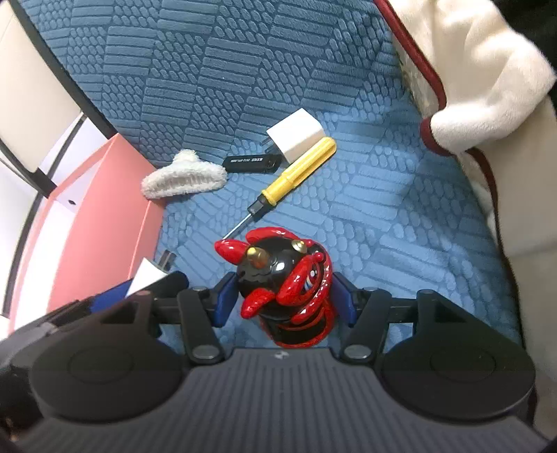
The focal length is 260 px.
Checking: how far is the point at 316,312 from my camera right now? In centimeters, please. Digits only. 12.8
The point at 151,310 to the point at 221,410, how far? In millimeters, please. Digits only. 49
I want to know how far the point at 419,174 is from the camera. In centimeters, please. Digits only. 22.4
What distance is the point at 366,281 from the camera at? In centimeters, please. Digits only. 20.0
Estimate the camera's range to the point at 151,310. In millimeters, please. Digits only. 74
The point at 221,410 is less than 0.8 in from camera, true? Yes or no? No
